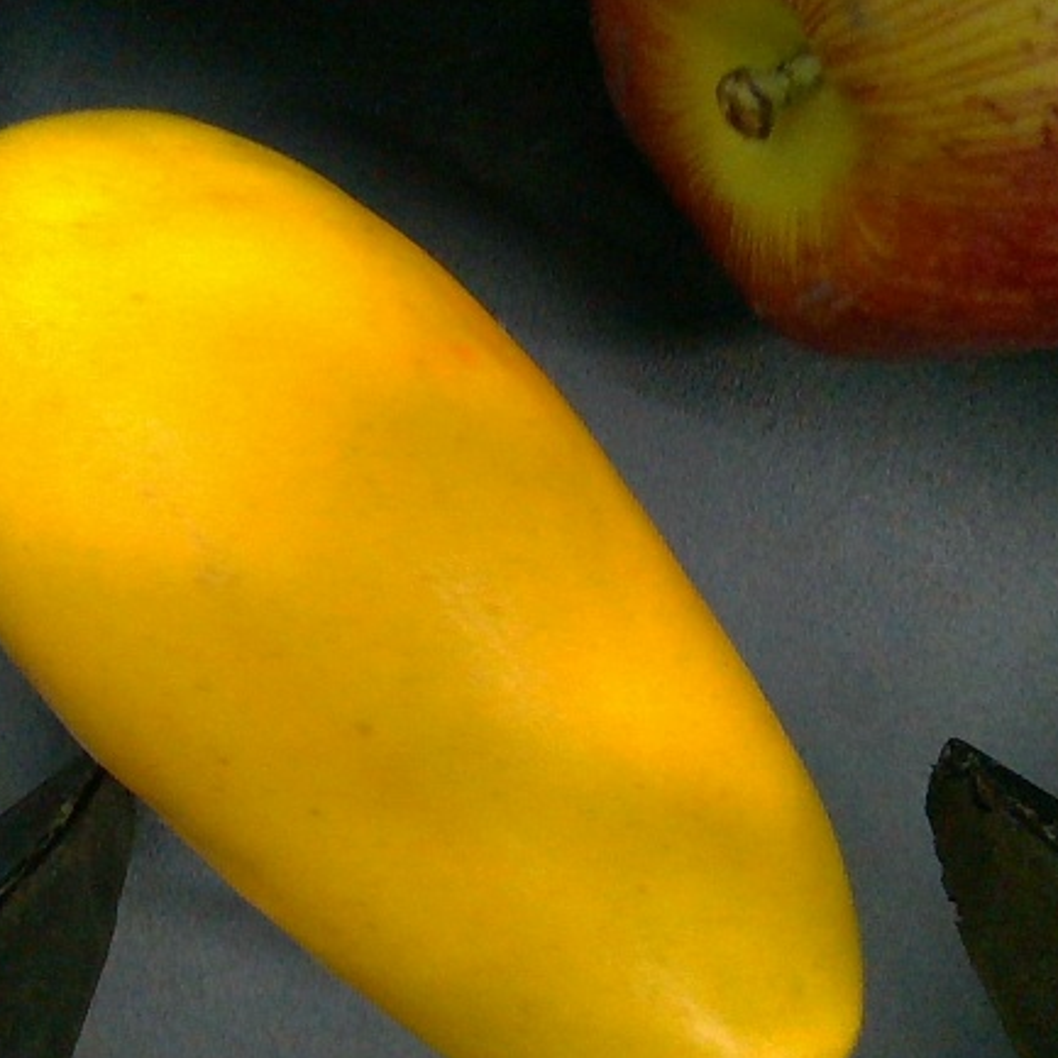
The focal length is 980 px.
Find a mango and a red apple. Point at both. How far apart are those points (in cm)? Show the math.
Mango: pixel (357, 612), depth: about 7.5 cm
Red apple: pixel (919, 142), depth: about 7.7 cm
Difference in the image plane: about 5.8 cm
Depth difference = 7.7 - 7.5 = 0.2 cm
Total distance = sqrt(difference in the image plane^2 + depth difference^2) = sqrt(5.8^2 + 0.2^2) = 5.8 cm
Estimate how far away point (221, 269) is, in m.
0.078
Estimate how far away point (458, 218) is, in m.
0.131
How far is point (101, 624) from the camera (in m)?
0.077
